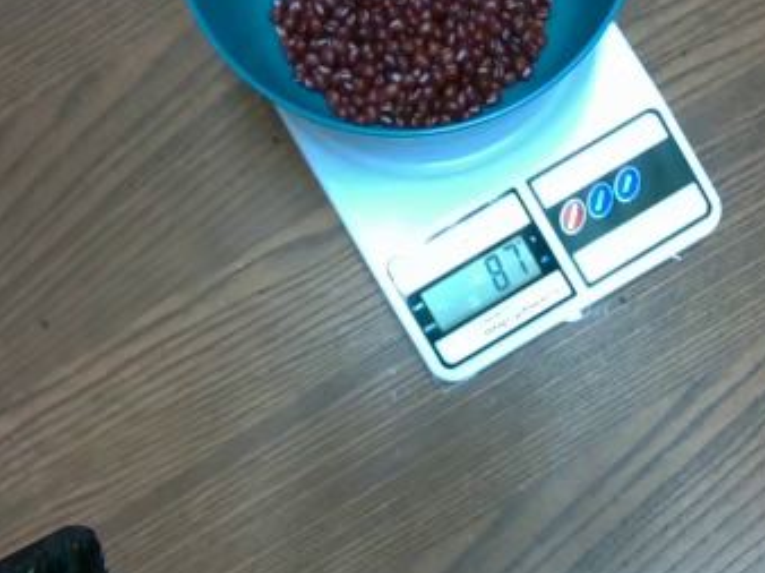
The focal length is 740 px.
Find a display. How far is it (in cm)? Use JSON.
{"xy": [501, 270], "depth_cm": 33.2}
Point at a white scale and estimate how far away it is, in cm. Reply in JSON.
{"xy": [517, 214], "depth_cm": 33.1}
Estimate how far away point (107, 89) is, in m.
0.358
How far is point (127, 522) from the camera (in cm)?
34.1
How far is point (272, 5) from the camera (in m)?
0.310
